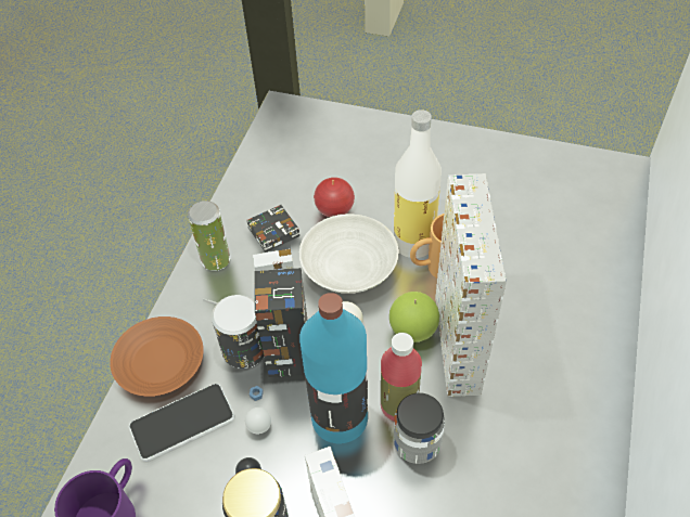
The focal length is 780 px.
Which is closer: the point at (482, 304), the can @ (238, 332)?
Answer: point at (482, 304)
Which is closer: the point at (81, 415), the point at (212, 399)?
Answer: point at (212, 399)
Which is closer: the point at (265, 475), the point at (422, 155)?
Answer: point at (265, 475)
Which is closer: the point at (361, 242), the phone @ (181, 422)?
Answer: phone @ (181, 422)
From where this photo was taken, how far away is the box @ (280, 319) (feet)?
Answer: 4
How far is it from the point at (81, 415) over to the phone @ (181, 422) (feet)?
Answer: 3
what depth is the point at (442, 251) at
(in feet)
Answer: 4
